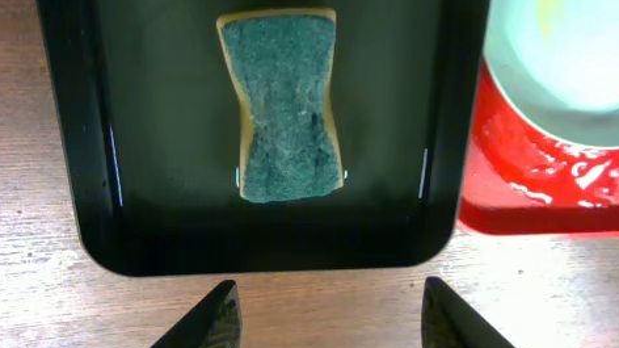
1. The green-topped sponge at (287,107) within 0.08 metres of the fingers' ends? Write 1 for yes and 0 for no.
0
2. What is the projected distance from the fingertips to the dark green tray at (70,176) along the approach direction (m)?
0.093 metres
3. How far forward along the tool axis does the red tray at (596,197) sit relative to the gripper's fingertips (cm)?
16.8 centimetres
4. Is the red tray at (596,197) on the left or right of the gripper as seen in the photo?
right
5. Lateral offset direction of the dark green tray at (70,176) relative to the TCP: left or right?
left
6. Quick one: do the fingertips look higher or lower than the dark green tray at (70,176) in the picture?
lower
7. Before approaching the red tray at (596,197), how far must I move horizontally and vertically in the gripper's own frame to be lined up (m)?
right: 0.174 metres / down: 0.079 metres
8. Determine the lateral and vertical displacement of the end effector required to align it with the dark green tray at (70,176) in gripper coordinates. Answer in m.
left: 0.117 metres / down: 0.021 metres
